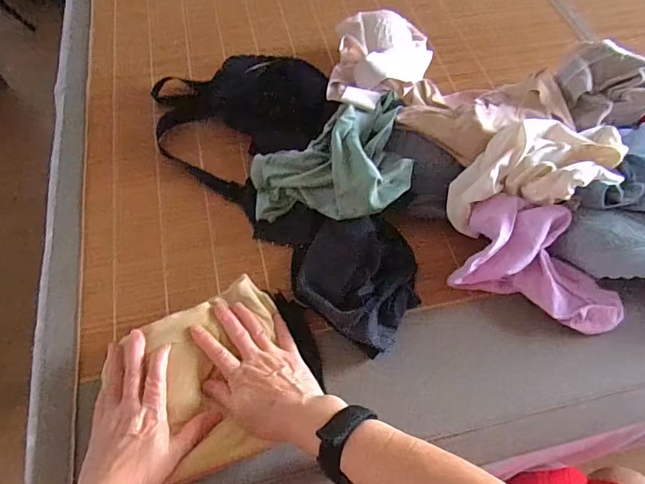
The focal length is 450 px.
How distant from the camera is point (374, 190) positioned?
537 millimetres

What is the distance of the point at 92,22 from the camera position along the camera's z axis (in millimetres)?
818

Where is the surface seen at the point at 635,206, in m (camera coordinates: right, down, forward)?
(0.379, -0.043, 0.540)

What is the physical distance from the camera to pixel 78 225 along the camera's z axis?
586 mm

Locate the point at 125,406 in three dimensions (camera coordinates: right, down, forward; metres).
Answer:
(-0.181, 0.152, 0.420)

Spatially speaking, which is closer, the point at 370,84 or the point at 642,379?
the point at 642,379

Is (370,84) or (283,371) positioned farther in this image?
(370,84)

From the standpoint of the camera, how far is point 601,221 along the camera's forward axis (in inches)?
20.95

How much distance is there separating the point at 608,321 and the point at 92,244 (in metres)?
0.629

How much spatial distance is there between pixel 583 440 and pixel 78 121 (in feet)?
2.564

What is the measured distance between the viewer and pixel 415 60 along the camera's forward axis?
71.5 centimetres

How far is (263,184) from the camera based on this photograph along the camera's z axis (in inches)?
23.26

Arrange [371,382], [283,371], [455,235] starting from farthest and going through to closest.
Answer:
[455,235] > [371,382] > [283,371]

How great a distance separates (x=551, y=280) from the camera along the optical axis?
51.9cm

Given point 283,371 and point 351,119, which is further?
point 351,119

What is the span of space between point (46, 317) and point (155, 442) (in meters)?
0.226

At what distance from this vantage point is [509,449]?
456 mm

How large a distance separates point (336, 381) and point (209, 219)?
26.8cm

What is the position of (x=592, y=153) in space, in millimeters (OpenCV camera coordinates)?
(333, -109, 551)

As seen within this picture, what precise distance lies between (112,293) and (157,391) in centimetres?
16.4

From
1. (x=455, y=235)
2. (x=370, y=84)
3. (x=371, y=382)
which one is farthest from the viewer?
(x=370, y=84)

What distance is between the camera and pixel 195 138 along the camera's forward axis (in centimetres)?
66.9

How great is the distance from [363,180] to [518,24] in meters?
0.549
